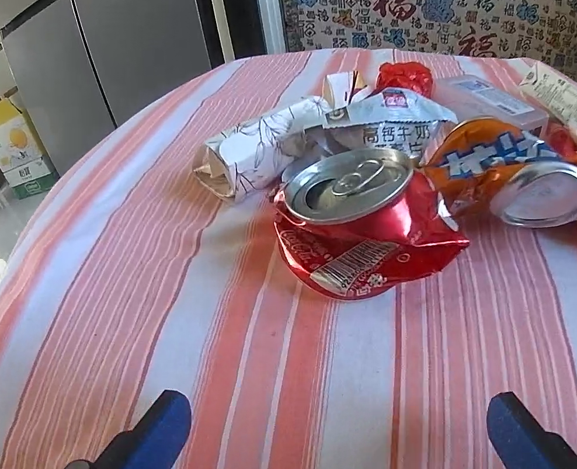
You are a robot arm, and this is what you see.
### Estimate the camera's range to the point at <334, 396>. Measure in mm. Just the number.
124

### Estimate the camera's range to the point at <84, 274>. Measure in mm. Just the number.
199

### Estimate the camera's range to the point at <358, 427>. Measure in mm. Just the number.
113

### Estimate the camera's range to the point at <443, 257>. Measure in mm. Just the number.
130

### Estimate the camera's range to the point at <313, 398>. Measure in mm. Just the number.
125

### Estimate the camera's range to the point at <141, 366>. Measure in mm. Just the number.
147

